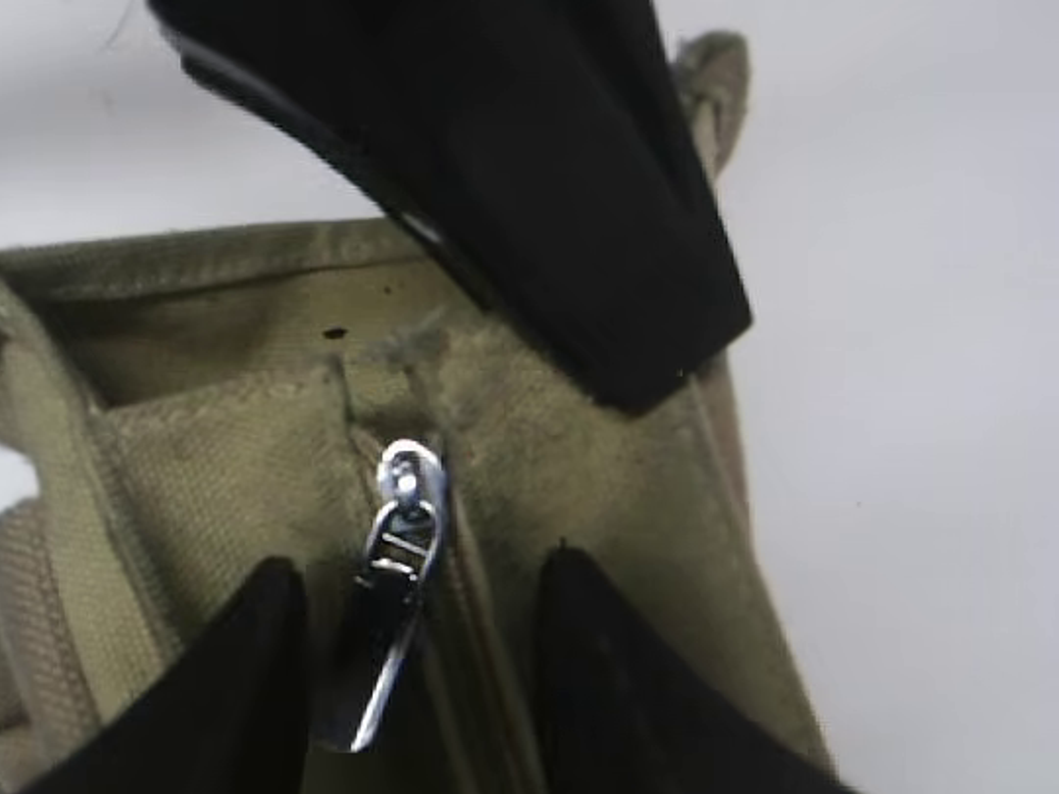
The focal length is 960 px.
What is the maximum extent of the zipper at column 381, row 622?
Answer: approx. 0.038 m
How far does the camera sit from the zipper at column 381, row 622?
Answer: approx. 0.115 m
